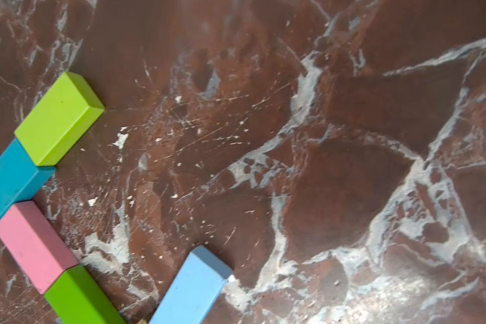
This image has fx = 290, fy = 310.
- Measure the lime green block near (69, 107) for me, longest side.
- 64 millimetres
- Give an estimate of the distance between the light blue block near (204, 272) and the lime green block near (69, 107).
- 139 millimetres
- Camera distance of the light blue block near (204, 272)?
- 187 millimetres
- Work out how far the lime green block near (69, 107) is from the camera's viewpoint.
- 198 millimetres
